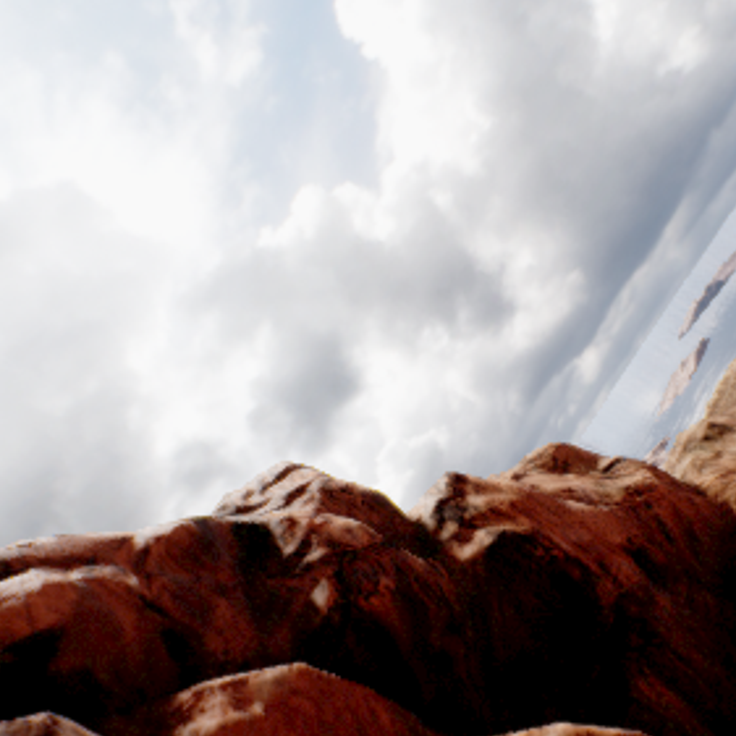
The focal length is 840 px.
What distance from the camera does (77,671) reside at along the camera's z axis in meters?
8.50

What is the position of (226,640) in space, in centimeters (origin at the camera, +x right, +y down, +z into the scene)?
(-165, 335, 1035)

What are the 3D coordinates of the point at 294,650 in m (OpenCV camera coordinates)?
(-0.86, 3.55, 10.43)

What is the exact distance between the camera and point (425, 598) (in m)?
11.8

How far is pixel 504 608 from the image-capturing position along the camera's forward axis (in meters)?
11.9

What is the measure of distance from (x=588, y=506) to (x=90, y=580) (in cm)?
926

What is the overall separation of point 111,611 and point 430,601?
14.8 feet

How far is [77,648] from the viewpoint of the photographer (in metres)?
8.59

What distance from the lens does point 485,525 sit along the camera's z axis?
1337cm

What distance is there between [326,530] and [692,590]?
7.02m

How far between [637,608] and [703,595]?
2583mm

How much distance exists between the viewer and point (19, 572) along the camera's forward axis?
9.49m

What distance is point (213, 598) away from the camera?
10.8 m

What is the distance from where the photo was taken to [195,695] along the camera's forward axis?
25.3ft

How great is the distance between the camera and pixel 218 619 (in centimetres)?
1056

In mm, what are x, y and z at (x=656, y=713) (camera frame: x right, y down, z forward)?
(3911, 4714, 10549)

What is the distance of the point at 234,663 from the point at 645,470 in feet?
37.3

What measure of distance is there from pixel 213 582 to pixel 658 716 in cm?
619
